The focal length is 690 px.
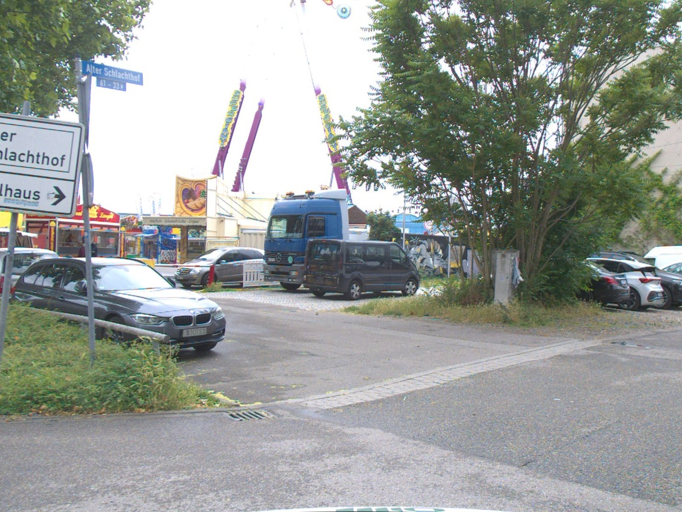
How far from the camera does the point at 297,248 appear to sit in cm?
2530

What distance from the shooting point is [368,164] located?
17059 millimetres

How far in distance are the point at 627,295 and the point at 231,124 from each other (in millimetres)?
56847

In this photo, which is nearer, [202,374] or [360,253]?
[202,374]

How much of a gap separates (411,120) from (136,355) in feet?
31.0

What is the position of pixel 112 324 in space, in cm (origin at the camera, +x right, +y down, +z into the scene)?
(-286, 82, 869)

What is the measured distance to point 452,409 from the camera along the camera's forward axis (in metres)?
7.39

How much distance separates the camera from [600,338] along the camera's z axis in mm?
12932

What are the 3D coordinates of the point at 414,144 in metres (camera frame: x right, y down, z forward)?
(1.97, -2.82, 18.22)

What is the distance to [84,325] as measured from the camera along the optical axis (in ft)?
30.9

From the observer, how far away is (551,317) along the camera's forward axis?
1641cm

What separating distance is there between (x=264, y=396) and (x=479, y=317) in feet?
28.3

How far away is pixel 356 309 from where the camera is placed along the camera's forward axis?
18.9 m

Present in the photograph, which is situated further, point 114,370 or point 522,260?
point 522,260

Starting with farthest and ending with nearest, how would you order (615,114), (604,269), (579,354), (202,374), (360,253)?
(360,253) → (604,269) → (615,114) → (579,354) → (202,374)

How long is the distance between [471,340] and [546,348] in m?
1.55

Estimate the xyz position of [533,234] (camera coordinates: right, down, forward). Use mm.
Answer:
(4765, -515, 16987)

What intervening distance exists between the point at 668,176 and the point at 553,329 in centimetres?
3118

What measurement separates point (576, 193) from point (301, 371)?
1112 cm

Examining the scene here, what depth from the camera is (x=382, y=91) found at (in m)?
16.8

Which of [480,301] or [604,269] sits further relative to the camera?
[604,269]

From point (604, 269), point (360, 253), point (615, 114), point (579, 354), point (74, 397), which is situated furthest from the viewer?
point (360, 253)

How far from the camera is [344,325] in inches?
596
